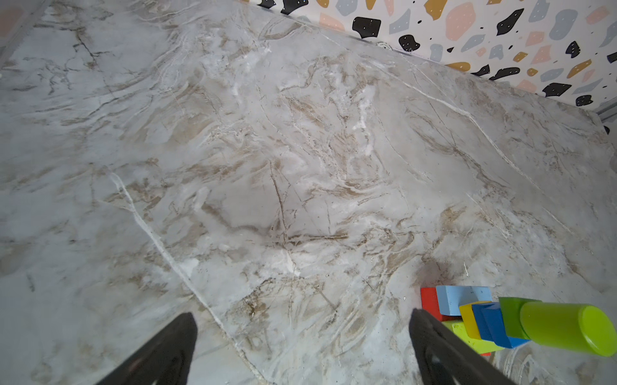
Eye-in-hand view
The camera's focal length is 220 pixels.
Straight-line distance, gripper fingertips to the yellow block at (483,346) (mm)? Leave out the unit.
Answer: 248
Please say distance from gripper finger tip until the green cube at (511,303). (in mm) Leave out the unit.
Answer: 205
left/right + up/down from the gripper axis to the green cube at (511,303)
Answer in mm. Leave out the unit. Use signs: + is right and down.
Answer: [180, 70]
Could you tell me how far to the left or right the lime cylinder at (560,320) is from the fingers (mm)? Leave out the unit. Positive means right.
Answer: 184
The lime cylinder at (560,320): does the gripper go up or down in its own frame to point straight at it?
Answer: down
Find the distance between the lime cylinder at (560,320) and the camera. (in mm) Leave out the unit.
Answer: 155
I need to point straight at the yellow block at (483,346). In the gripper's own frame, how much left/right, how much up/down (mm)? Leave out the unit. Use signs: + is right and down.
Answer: [189, 141]
